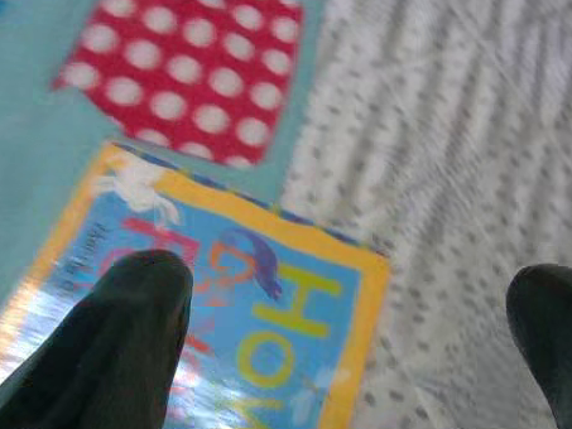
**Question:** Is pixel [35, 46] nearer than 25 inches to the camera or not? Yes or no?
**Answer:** yes

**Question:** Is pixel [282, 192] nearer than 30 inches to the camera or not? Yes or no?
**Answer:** yes

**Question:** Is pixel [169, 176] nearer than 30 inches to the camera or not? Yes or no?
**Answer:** yes

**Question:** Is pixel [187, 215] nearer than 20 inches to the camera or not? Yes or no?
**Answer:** yes

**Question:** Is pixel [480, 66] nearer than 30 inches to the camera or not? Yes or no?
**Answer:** yes

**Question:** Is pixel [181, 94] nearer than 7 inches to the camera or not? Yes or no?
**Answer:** no

